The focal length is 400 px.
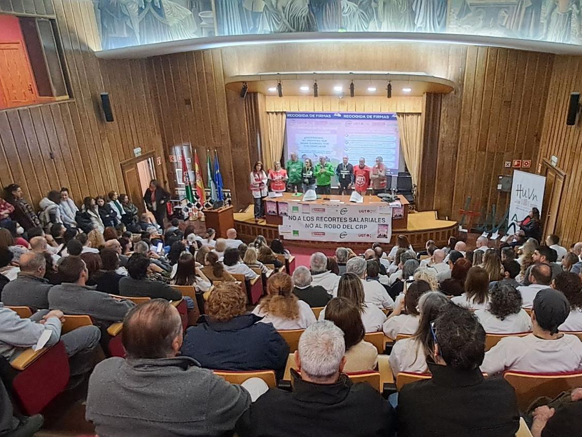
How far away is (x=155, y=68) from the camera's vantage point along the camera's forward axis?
9234 millimetres

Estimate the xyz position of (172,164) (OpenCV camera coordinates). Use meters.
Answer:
(-2.93, -1.35, 10.00)

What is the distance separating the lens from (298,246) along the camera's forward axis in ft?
27.2

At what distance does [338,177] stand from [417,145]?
1965mm

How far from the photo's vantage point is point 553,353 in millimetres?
2167

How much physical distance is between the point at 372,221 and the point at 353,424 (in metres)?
6.45

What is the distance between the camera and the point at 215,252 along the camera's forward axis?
4729mm

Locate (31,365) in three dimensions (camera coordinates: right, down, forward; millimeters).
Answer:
(-1536, 869, 2392)

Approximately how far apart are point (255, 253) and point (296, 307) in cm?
225

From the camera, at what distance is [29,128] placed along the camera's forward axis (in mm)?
6582

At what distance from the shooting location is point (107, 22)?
7.89 metres

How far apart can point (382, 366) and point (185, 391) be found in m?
1.34

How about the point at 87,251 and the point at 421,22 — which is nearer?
the point at 87,251

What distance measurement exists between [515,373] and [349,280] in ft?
4.29

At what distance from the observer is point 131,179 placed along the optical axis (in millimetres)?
8870

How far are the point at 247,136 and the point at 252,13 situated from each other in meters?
2.65

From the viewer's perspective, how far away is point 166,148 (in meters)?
9.88

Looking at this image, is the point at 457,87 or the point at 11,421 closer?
the point at 11,421

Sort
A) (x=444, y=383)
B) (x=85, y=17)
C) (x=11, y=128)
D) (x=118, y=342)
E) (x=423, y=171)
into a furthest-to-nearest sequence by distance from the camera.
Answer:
1. (x=423, y=171)
2. (x=85, y=17)
3. (x=11, y=128)
4. (x=118, y=342)
5. (x=444, y=383)

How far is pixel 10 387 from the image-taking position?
231 centimetres

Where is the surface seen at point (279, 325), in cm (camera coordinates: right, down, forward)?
(-8, 74, 281)

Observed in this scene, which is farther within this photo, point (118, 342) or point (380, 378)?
point (118, 342)

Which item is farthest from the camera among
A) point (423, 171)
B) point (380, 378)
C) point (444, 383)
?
point (423, 171)
